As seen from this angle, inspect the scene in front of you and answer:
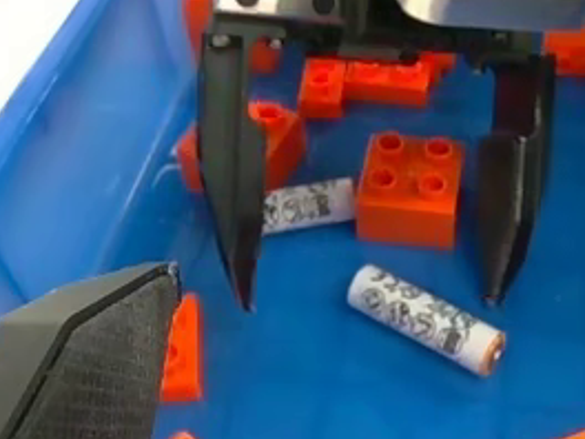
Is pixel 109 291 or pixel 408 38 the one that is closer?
pixel 109 291

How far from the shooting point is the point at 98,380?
0.261 ft

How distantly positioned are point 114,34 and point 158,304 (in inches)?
7.73

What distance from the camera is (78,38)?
256mm

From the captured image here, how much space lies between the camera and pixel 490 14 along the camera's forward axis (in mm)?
167

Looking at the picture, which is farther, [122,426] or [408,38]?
[408,38]

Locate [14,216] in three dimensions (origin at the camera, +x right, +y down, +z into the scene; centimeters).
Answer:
(-6.9, -0.1, 23.0)

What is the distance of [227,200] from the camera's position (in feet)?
0.74

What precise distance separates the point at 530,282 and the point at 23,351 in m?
0.20

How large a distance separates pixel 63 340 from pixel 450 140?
0.20 meters

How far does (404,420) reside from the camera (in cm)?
22.3

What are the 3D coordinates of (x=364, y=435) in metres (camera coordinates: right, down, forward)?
(0.019, 0.055, 0.221)

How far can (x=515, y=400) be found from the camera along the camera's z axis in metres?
0.22

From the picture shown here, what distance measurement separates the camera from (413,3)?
0.17 meters

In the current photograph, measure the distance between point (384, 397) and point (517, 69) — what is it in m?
0.10

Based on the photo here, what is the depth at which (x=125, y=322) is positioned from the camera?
0.282ft

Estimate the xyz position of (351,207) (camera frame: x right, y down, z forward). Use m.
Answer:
(0.018, -0.003, 0.262)

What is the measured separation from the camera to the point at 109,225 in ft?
0.90

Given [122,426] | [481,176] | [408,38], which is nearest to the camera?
[122,426]

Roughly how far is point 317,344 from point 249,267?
0.03m

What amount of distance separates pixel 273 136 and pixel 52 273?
0.08 m

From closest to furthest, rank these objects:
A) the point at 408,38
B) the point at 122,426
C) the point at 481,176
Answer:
the point at 122,426 < the point at 408,38 < the point at 481,176
